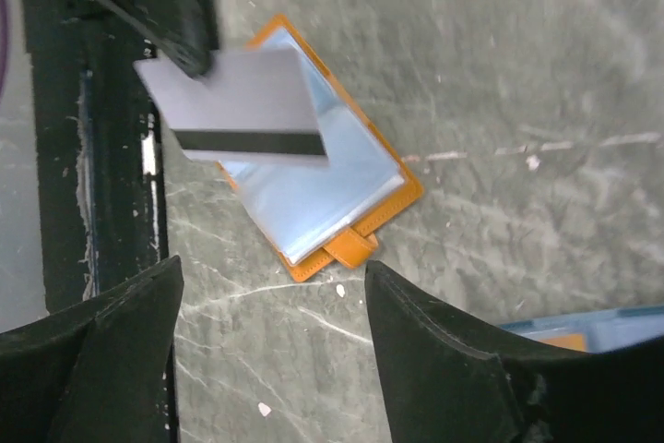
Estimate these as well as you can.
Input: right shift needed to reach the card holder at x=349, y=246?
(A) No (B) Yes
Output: (B) Yes
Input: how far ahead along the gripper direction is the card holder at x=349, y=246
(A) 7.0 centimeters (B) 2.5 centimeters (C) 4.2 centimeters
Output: (A) 7.0 centimeters
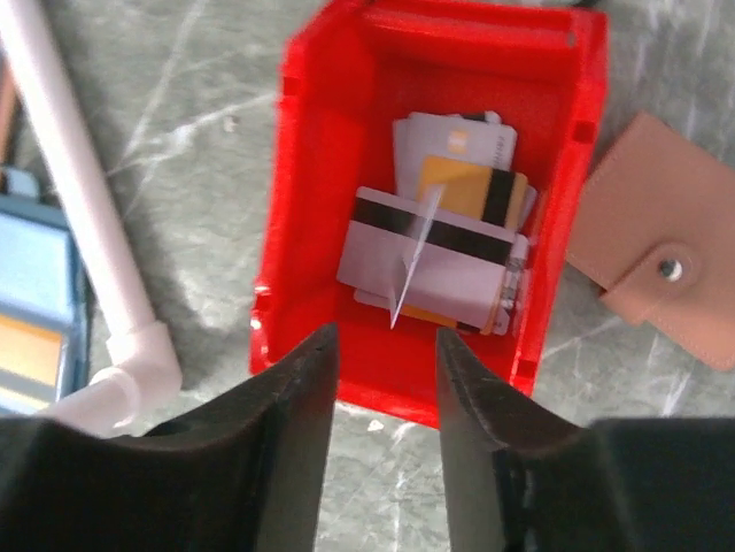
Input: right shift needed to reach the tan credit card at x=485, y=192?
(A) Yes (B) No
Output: (A) Yes
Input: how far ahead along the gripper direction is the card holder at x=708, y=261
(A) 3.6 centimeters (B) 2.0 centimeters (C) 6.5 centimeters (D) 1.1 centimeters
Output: (C) 6.5 centimeters
